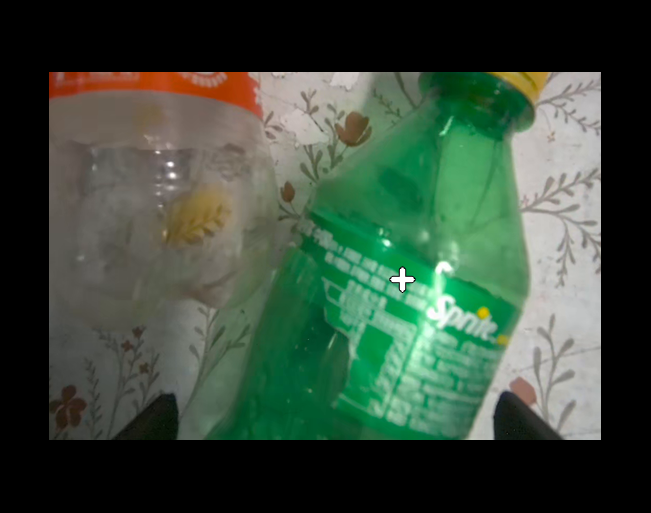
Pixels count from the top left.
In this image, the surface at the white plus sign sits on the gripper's right.
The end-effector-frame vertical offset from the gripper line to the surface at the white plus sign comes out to 4.3 centimetres up.
